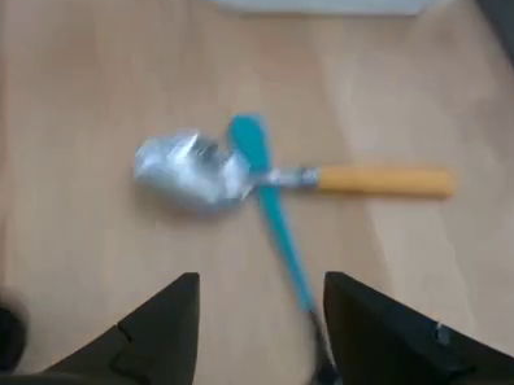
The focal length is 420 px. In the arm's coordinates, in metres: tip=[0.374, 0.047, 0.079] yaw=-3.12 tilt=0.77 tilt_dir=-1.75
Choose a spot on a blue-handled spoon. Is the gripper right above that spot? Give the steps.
Blue-handled spoon: at (275, 226)
Going straight down, the gripper lands at: (206, 329)
Error right in the picture ~ 0.035 m
Error up in the picture ~ 0.053 m
Picture right, in the arm's axes = (cos(yaw), sin(yaw)) = (cos(-3.12), sin(-3.12)) = (-1.000, -0.022)
Picture up, in the arm's axes = (-sin(yaw), cos(yaw)) = (0.022, -1.000)
Move = error right * picture right + error up * picture up = 0.035 * (-1.000, -0.022) + 0.053 * (0.022, -1.000) = (-0.034, -0.054) m
Target = tip + move = (0.374, 0.047) + (-0.034, -0.054) = (0.340, -0.007) m
Length of the move = sqrt((-0.034)**2 + (-0.054)**2) = 0.064 m
Lined up (within 0.02 m)? 0.064 >= 0.02, so no
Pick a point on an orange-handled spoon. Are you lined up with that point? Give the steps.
Orange-handled spoon: at (361, 179)
Going straight down, the gripper lands at: (206, 329)
Error right in the picture ~ 0.084 m
Error up in the picture ~ 0.082 m
Picture right, in the arm's axes = (cos(yaw), sin(yaw)) = (cos(-3.12), sin(-3.12)) = (-1.000, -0.022)
Picture up, in the arm's axes = (-sin(yaw), cos(yaw)) = (0.022, -1.000)
Move = error right * picture right + error up * picture up = 0.084 * (-1.000, -0.022) + 0.082 * (0.022, -1.000) = (-0.082, -0.084) m
Target = tip + move = (0.374, 0.047) + (-0.082, -0.084) = (0.292, -0.037) m
Length of the move = sqrt((-0.082)**2 + (-0.084)**2) = 0.117 m
Lined up (within 0.02 m)? 0.117 >= 0.02, so no
